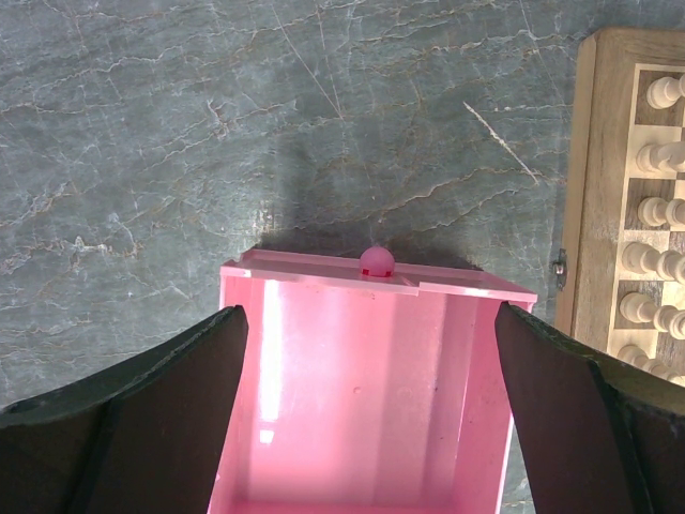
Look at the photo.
How long would a straight line from the surface at column 39, row 265 to the pink tray near column 344, row 274 be? Write "missing" for anything that's not in the picture.
Answer:
18.8 cm
Can you tell how far the board is from the camera? Write "missing" for anything that's not in the picture.
Answer:
26.8 cm
At what distance from the camera does the surface at column 668, row 298 appear?
Answer:
27.0 cm
What's the distance to the surface at column 223, row 314 from the camera position?
Answer:
13.4 cm
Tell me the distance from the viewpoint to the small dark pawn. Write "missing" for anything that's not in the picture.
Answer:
missing
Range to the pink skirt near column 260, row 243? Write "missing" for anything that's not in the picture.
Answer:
missing
